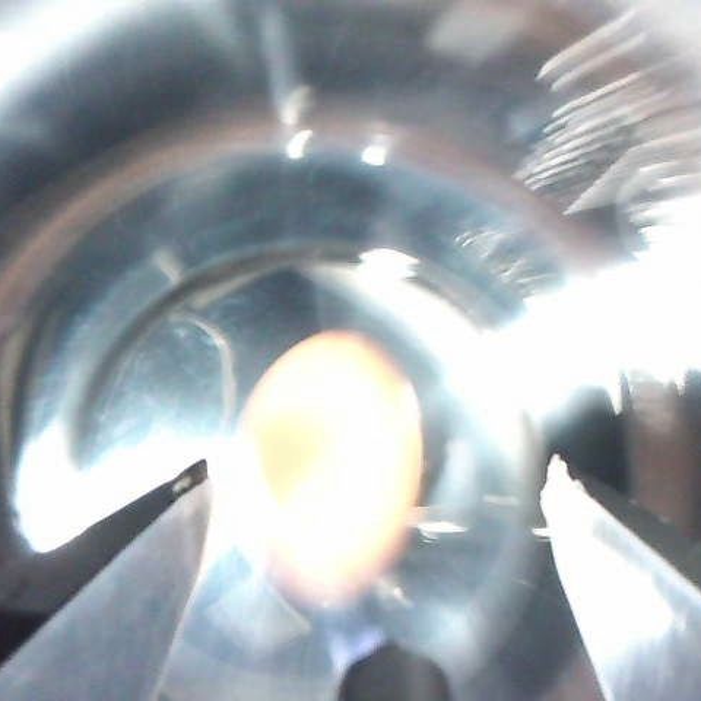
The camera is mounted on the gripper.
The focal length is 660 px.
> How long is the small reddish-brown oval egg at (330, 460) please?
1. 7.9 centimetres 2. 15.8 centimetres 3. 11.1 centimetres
1. 7.9 centimetres
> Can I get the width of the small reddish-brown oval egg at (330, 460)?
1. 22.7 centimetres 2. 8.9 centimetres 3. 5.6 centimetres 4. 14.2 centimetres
3. 5.6 centimetres
